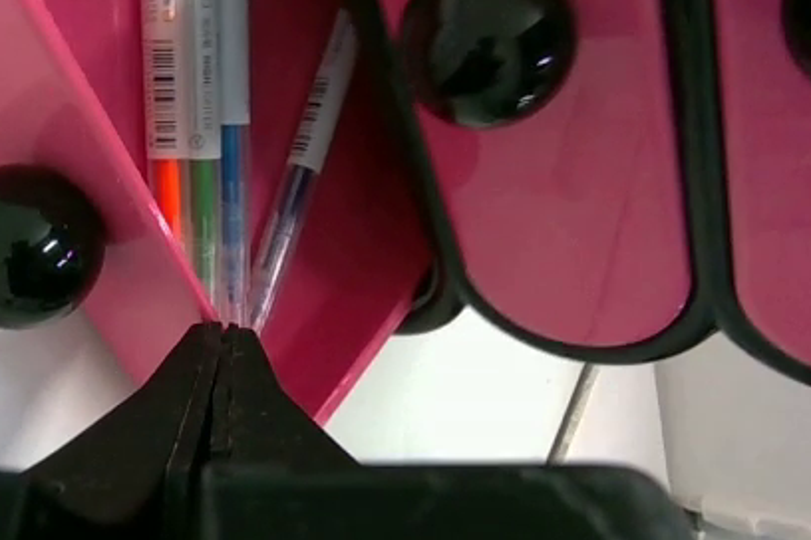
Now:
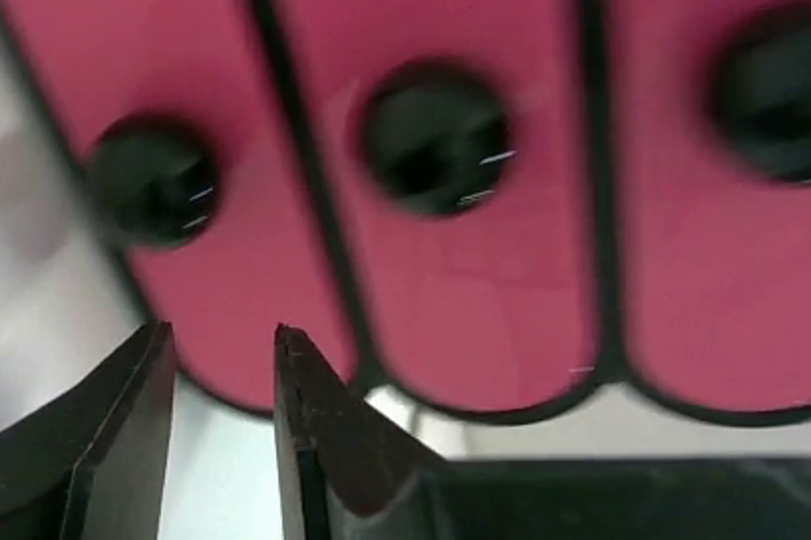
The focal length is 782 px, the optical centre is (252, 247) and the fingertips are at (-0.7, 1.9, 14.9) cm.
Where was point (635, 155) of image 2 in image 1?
[729, 64]
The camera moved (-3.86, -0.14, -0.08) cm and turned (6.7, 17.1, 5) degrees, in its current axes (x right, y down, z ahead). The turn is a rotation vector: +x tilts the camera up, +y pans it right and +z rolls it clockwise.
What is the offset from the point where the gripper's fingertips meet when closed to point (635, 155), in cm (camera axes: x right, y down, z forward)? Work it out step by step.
Match in image 1: (729, 64)
Lens distortion: small
Corrected for the turn = (729, 64) rotated by (-6.7, -17.1, -5) degrees = (434, 148)
Parallax in x = 434 - 635 = -201 px
Pixels from centre = 434 - 252 = 182 px
Depth = (focal length * move right - pixels from centre * move ahead) / parallax = (782 * (-3.86) - 182 * (-0.08)) / (-201) = (-3018.52 - (-14.56)) / (-201) = -3003.96 / (-201) = 14.9 cm
Right of the camera = (x - centre x) * depth / focal length = (635 - 252) * 14.9 / 782 = 7.3 cm
Down from the camera = (y - centre y) * depth / focal length = (155 - 247) * 14.9 / 782 = -1.8 cm
Offset = (right, down, depth) - fingertips = (7.3, -1.8, 14.9) - (-0.7, 1.9, 14.9) = (8.0, -3.7, 0.0) cm
Between the fingers? no
